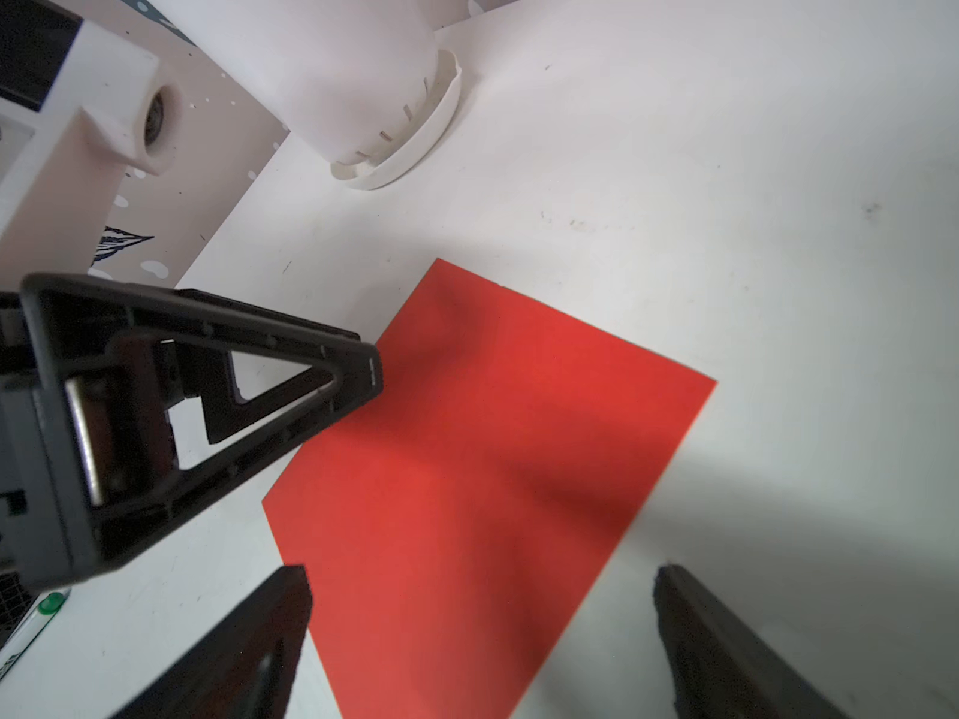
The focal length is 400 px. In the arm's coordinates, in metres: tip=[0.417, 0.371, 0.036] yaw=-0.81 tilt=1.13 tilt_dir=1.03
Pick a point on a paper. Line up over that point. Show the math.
Paper: at (479, 449)
Spot straight below the gripper: (530, 598)
Offset right in the picture ≈ -0.017 m
Offset up in the picture ≈ 0.045 m
Picture right, in the arm's axes = (cos(yaw), sin(yaw)) = (cos(-0.81), sin(-0.81)) = (0.689, -0.724)
Picture up, in the arm's axes = (-sin(yaw), cos(yaw)) = (0.724, 0.689)
Move = offset right × picture right + offset up × picture up = -0.017 × (0.689, -0.724) + 0.045 × (0.724, 0.689) = (0.021, 0.043) m
Goal = tip + move = (0.417, 0.371) + (0.021, 0.043) = (0.438, 0.414) m
Distance to move = √(0.021² + 0.043²) = 0.048 m
Lined up already (within 0.02 m)? 0.048 ≥ 0.02, so no
